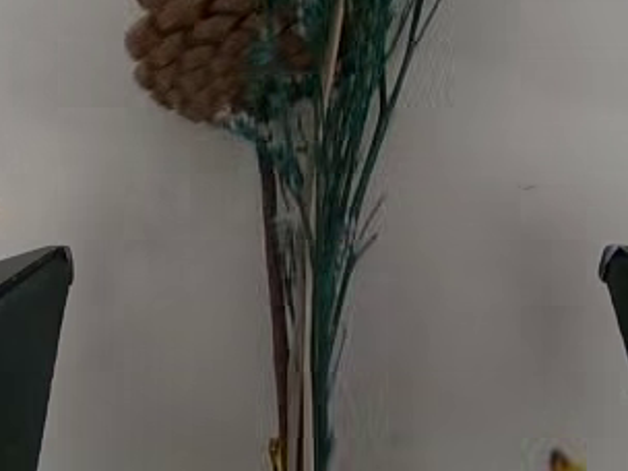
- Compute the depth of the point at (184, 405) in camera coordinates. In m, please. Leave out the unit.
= 0.141
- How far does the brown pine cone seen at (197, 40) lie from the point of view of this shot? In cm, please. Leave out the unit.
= 14.3
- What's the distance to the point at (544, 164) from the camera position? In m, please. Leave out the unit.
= 0.158
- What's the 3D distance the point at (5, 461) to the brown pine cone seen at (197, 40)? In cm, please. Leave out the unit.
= 8.6
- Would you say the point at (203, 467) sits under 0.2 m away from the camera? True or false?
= true
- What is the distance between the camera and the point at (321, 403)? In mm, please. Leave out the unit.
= 137
